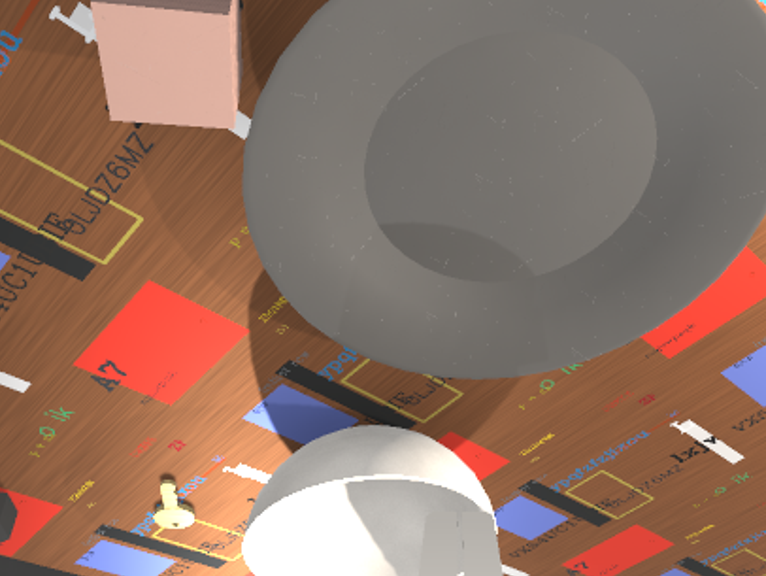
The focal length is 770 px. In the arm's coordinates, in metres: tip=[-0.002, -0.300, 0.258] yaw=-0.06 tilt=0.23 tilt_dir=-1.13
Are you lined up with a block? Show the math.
Block: at (170, 40)
Spot straight below the gripper: (399, 100)
Error right in the image ~ -0.064 m
Error up in the image ~ 0.042 m
Image right, in the arm's axes = (cos(yaw), sin(yaw)) = (cos(-0.06), sin(-0.06)) = (0.998, -0.060)
Image up, in the arm's axes = (-sin(yaw), cos(yaw)) = (0.060, 0.998)
Move = error right * image right + error up * image up = -0.064 * (0.998, -0.060) + 0.042 * (0.060, 0.998) = (-0.061, 0.046) m
Goal = tip + move = (-0.002, -0.300) + (-0.061, 0.046) = (-0.063, -0.254) m
Distance to move = sqrt((-0.061)**2 + 0.046**2) = 0.076 m
Lined up (within 0.02 m)? 0.076 >= 0.02, so no
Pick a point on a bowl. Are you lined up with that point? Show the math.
Bowl: at (357, 518)
Spot straight below the gripper: (399, 100)
Error right in the image ~ -0.043 m
Error up in the image ~ -0.261 m
Image right, in the arm's axes = (cos(yaw), sin(yaw)) = (cos(-0.06), sin(-0.06)) = (0.998, -0.060)
Image up, in the arm's axes = (-sin(yaw), cos(yaw)) = (0.060, 0.998)
Move = error right * image right + error up * image up = -0.043 * (0.998, -0.060) + (-0.261) * (0.060, 0.998) = (-0.059, -0.258) m
Goal = tip + move = (-0.002, -0.300) + (-0.059, -0.258) = (-0.061, -0.558) m
Distance to move = sqrt((-0.059)**2 + (-0.258)**2) = 0.265 m
Lined up (within 0.02 m)? 0.265 >= 0.02, so no
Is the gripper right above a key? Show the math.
Key: at (172, 508)
Spot straight below the gripper: (399, 100)
Error right in the image ~ -0.147 m
Error up in the image ~ -0.243 m
Image right, in the arm's axes = (cos(yaw), sin(yaw)) = (cos(-0.06), sin(-0.06)) = (0.998, -0.060)
Image up, in the arm's axes = (-sin(yaw), cos(yaw)) = (0.060, 0.998)
Move = error right * image right + error up * image up = -0.147 * (0.998, -0.060) + (-0.243) * (0.060, 0.998) = (-0.161, -0.234) m
Goal = tip + move = (-0.002, -0.300) + (-0.161, -0.234) = (-0.163, -0.534) m
Distance to move = sqrt((-0.161)**2 + (-0.234)**2) = 0.284 m
Lined up (within 0.02 m)? 0.284 >= 0.02, so no
